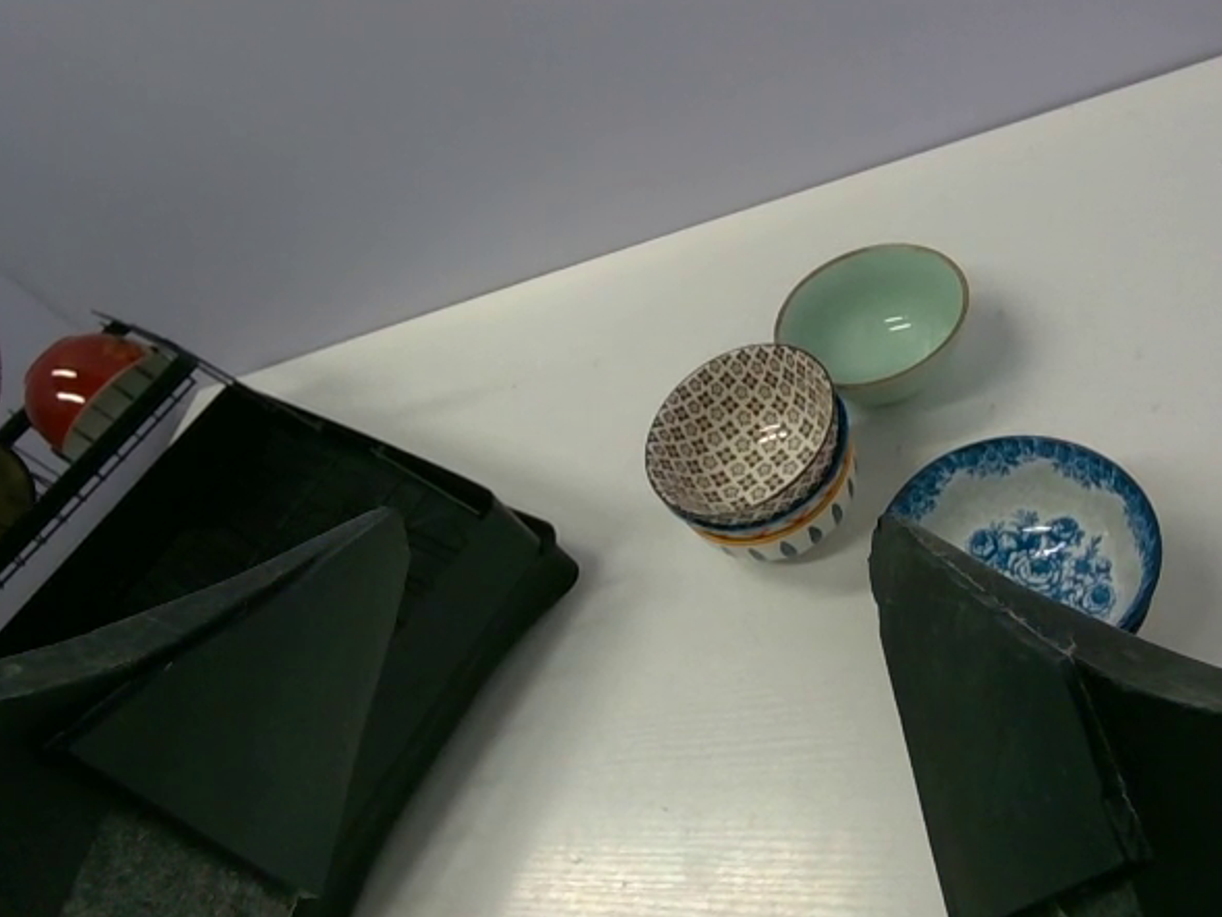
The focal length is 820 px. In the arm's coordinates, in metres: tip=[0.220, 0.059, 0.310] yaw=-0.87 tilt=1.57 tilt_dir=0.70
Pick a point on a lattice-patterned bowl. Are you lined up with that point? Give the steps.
Lattice-patterned bowl: at (743, 434)
Going straight down, the gripper lands at: (951, 875)
Error right in the picture: about -0.057 m
Error up in the picture: about 0.221 m
Picture right, in the arm's axes = (cos(yaw), sin(yaw)) = (cos(-0.87), sin(-0.87)) = (0.645, -0.764)
Picture up, in the arm's axes = (-sin(yaw), cos(yaw)) = (0.764, 0.645)
Move = error right * picture right + error up * picture up = -0.057 * (0.645, -0.764) + 0.221 * (0.764, 0.645) = (0.132, 0.186) m
Goal = tip + move = (0.220, 0.059) + (0.132, 0.186) = (0.352, 0.245) m
Distance to move = sqrt(0.132^2 + 0.186^2) = 0.228 m
Lined up (within 0.02 m)? 0.228 >= 0.02, so no
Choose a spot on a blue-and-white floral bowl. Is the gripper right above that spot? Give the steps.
Blue-and-white floral bowl: at (1023, 525)
Going straight down, the gripper lands at: (951, 875)
Error right in the picture: about 0.073 m
Error up in the picture: about 0.142 m
Picture right, in the arm's axes = (cos(yaw), sin(yaw)) = (cos(-0.87), sin(-0.87)) = (0.645, -0.764)
Picture up, in the arm's axes = (-sin(yaw), cos(yaw)) = (0.764, 0.645)
Move = error right * picture right + error up * picture up = 0.073 * (0.645, -0.764) + 0.142 * (0.764, 0.645) = (0.156, 0.036) m
Goal = tip + move = (0.220, 0.059) + (0.156, 0.036) = (0.376, 0.095) m
Distance to move = sqrt(0.156^2 + 0.036^2) = 0.160 m
Lined up (within 0.02 m)? 0.160 >= 0.02, so no
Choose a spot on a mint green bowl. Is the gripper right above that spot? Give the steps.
Mint green bowl: at (874, 320)
Going straight down, the gripper lands at: (951, 875)
Error right in the picture: about 0.024 m (as if seen from straight overhead; perspective puts the point's pixel left of the landing spot)
Error up in the picture: about 0.322 m
Picture right, in the arm's axes = (cos(yaw), sin(yaw)) = (cos(-0.87), sin(-0.87)) = (0.645, -0.764)
Picture up, in the arm's axes = (-sin(yaw), cos(yaw)) = (0.764, 0.645)
Move = error right * picture right + error up * picture up = 0.024 * (0.645, -0.764) + 0.322 * (0.764, 0.645) = (0.261, 0.189) m
Goal = tip + move = (0.220, 0.059) + (0.261, 0.189) = (0.481, 0.248) m
Distance to move = sqrt(0.261^2 + 0.189^2) = 0.322 m
Lined up (within 0.02 m)? 0.322 >= 0.02, so no
